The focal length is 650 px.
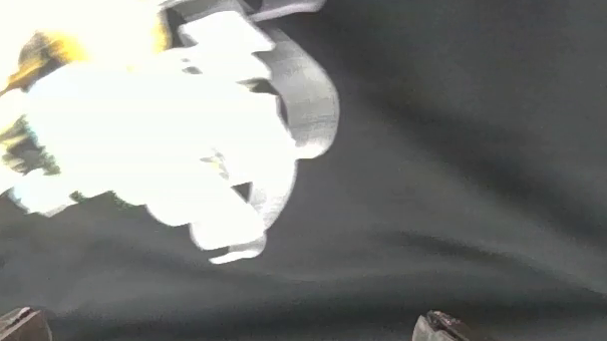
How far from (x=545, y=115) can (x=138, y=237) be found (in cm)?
15.6

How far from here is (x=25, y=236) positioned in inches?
10.79

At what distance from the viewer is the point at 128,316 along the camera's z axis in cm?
28.2

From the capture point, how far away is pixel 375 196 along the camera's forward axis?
0.230m

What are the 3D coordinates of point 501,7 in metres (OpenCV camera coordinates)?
(0.055, -0.045, 0.195)

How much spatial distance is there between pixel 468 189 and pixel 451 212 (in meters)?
0.010

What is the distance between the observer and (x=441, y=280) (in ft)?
0.784

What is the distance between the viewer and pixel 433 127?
21.5 cm

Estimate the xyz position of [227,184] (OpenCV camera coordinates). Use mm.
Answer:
(-29, 5, 240)

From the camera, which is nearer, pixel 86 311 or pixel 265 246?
pixel 265 246

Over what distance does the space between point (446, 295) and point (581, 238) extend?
4.9cm

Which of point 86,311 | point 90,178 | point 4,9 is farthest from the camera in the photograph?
point 86,311

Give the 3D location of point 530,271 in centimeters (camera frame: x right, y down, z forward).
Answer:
(7.8, 3.5, 23.0)

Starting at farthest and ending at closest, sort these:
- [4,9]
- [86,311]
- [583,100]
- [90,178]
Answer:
[86,311], [90,178], [4,9], [583,100]

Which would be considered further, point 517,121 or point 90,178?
point 90,178

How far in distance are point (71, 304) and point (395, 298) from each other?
0.487ft

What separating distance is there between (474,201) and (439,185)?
1.2 centimetres

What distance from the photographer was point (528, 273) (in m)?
0.231

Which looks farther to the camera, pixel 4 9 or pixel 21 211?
pixel 21 211

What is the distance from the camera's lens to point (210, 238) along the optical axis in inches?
9.94

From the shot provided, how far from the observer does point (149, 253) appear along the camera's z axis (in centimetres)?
26.3

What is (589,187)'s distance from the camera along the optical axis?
21.3cm

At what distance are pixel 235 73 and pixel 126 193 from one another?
0.229 feet
